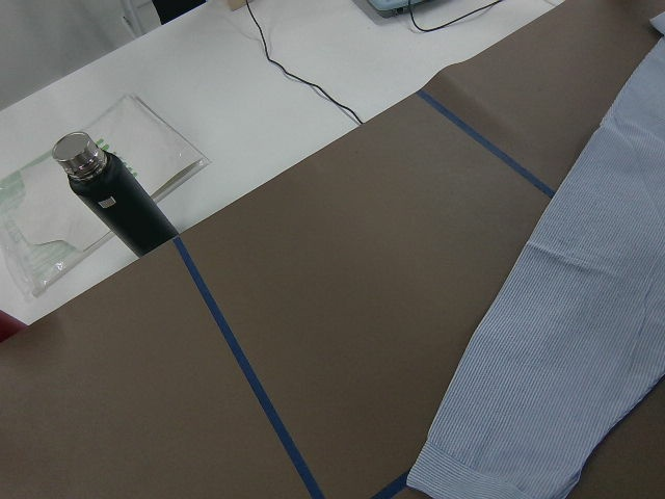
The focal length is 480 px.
Is the spot at (159,167) less than 50 centimeters away from where the picture was taken? Return JSON.
Answer: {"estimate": false}
Is the spot at (447,369) less than 38 centimeters away from where the picture was taken? Return JSON.
Answer: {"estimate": false}
Is the spot at (440,146) less than 100 centimeters away from where the picture was taken? Return JSON.
Answer: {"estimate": true}
Is the spot at (53,293) less than 200 centimeters away from where the picture was taken? Return JSON.
Answer: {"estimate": true}
Is the spot at (524,73) less than 30 centimeters away from where the picture was taken? Return JSON.
Answer: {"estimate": false}
Is the spot at (256,244) less than 85 centimeters away from where the picture was taken? Return JSON.
Answer: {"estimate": true}
